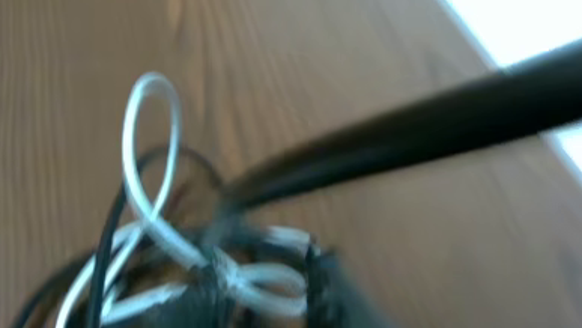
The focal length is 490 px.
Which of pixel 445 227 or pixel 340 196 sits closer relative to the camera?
pixel 340 196

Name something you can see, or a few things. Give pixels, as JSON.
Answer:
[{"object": "taut black cable", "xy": [501, 106]}, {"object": "white cable", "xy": [152, 184]}]

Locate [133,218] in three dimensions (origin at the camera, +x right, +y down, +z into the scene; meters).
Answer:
(-0.073, 0.025, 0.223)

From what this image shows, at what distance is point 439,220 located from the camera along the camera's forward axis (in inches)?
12.43

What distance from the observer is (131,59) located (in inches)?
10.99

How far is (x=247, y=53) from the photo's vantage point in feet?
1.081

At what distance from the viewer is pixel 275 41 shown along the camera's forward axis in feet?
1.154

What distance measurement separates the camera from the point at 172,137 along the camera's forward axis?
0.852 feet

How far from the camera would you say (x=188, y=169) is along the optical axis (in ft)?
0.829

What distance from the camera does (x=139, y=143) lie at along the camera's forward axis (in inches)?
9.77

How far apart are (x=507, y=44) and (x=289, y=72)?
0.277 metres

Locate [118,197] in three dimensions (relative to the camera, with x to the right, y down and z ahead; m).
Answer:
(-0.082, 0.016, 0.226)

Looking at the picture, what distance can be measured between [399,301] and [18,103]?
218 mm

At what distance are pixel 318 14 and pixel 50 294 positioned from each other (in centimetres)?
29.8

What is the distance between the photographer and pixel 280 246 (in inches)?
9.82

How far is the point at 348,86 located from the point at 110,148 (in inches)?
7.22

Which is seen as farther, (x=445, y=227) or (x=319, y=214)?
(x=445, y=227)

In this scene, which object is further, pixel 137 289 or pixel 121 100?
pixel 121 100
